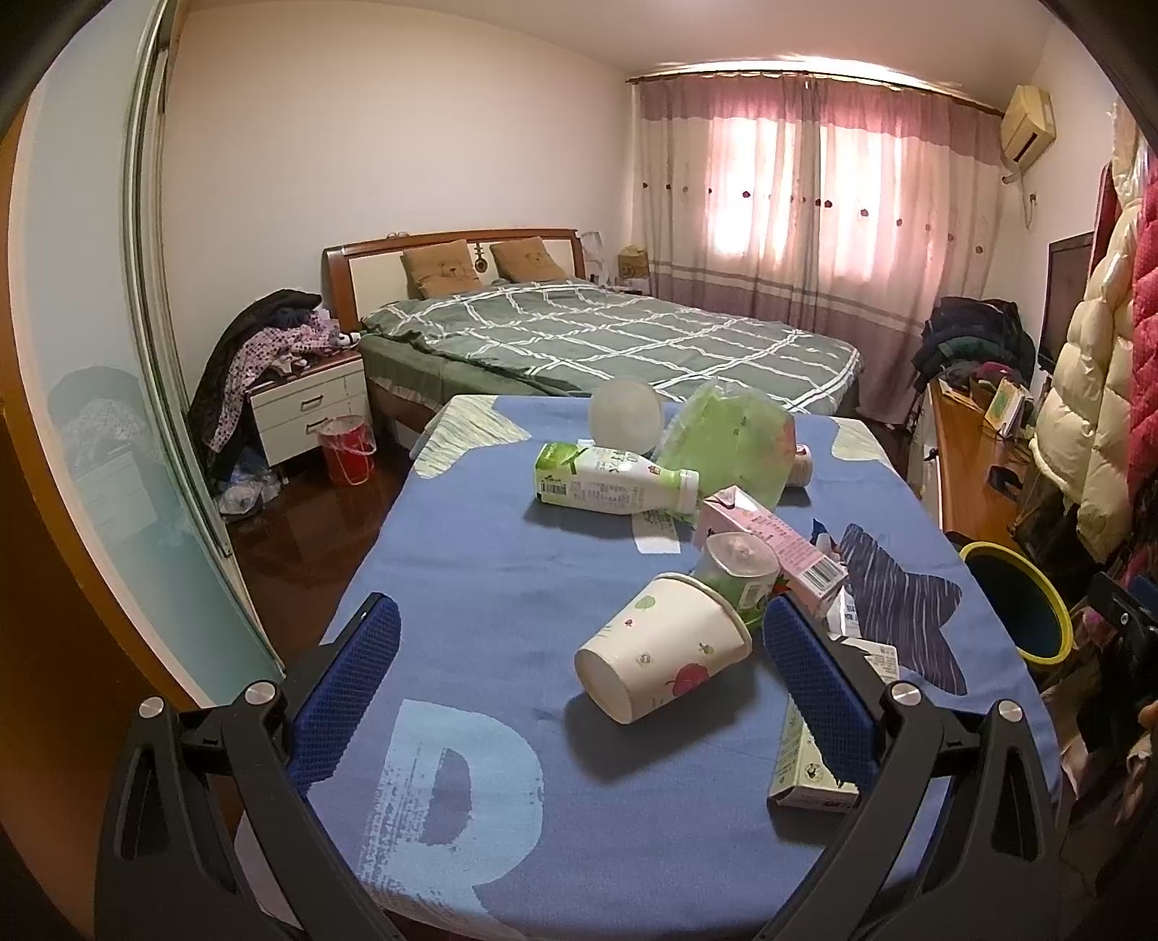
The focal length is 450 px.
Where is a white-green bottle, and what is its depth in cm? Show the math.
Position in the image: (612, 482)
Endpoints: (533, 469), (697, 493)
Apparent size = √((697 - 533)² + (493 - 469)²) = 166 px
Physical size ≈ 15.3 cm
Distance from the camera = focal length × physical size / apparent size = 450 × 15.3 / 166 = 41.5 cm
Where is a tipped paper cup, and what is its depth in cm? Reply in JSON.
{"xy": [663, 656], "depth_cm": 22.8}
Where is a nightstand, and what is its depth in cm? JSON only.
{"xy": [312, 410], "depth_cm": 177.5}
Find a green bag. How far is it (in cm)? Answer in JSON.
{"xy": [732, 442], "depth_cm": 41.6}
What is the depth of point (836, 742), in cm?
6.6
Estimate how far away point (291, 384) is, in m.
1.648
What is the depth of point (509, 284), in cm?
246.6
